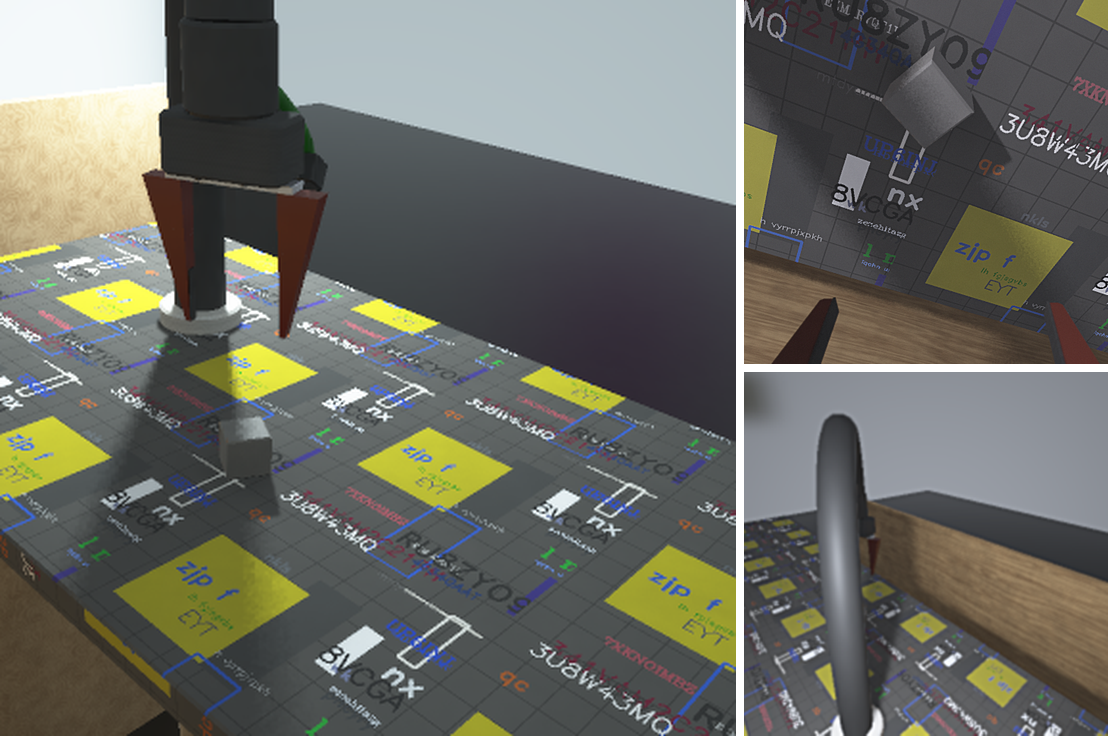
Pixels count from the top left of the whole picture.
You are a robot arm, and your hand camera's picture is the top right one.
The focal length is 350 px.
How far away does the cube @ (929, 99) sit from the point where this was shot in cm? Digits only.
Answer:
19.2
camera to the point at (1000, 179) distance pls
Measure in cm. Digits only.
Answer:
25.7
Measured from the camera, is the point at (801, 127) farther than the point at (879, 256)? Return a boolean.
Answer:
False
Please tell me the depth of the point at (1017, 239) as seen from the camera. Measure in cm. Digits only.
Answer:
28.6
